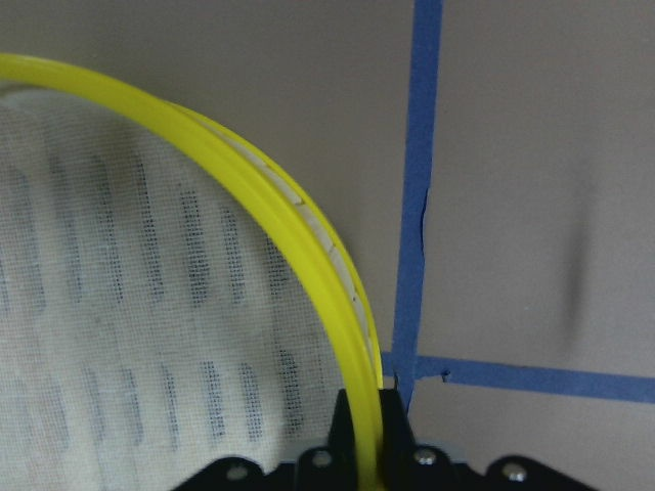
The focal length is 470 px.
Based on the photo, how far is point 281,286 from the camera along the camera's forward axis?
0.570 ft

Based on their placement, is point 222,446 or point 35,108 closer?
point 35,108

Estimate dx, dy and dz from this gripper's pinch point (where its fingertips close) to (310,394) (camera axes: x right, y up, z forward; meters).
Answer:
(-0.019, 0.003, 0.018)

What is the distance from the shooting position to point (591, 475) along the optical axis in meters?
0.18

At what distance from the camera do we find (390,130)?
17.2 cm

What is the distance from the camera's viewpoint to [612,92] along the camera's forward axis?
16.4 centimetres

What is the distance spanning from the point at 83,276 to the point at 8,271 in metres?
0.03

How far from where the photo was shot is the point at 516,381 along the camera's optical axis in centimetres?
17.8

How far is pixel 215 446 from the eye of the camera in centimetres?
18.7

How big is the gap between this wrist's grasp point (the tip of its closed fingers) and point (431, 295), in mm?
51

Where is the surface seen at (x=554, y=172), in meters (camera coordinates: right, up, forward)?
(0.079, 0.025, 0.169)

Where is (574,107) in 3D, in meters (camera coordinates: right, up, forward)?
(0.085, 0.047, 0.166)

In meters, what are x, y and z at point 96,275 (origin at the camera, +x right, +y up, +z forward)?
(-0.092, -0.013, 0.184)

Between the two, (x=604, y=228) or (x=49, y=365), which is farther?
(x=49, y=365)

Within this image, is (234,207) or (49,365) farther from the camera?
(49,365)

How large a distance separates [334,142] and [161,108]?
6.9 centimetres

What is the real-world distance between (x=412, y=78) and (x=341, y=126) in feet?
0.10

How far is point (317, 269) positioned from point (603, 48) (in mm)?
128

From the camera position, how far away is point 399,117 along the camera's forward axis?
0.563ft

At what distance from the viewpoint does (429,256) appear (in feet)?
0.58

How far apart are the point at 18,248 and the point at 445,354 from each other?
0.17 meters

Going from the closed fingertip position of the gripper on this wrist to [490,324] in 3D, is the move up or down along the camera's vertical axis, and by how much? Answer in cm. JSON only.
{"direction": "up", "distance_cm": 2.9}

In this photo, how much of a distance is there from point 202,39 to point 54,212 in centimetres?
8.7

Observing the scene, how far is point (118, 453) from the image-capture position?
0.630 ft

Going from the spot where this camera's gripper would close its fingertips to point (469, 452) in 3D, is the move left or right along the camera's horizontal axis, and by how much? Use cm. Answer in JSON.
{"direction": "right", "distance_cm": 4.2}
